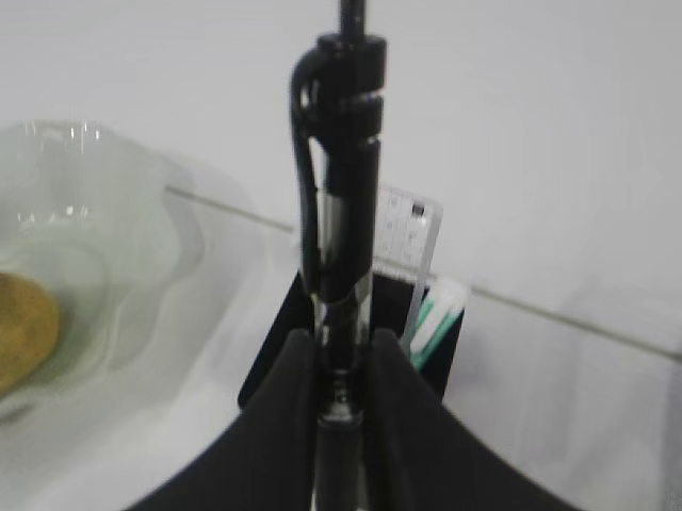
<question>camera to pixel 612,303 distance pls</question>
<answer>33 centimeters</answer>
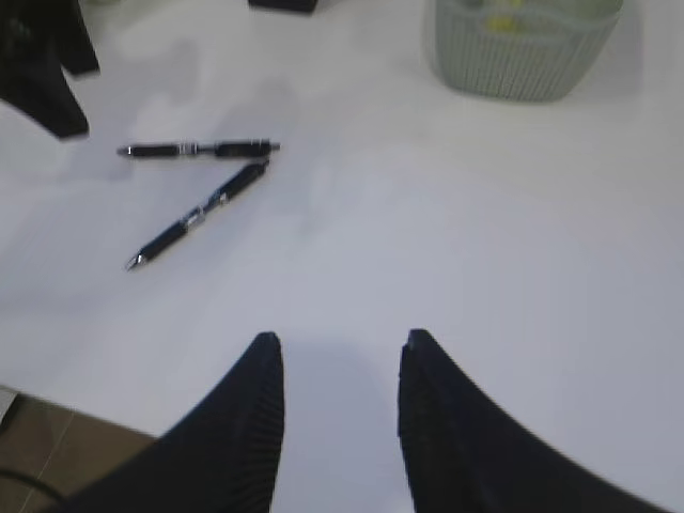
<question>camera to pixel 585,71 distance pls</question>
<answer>46 centimeters</answer>
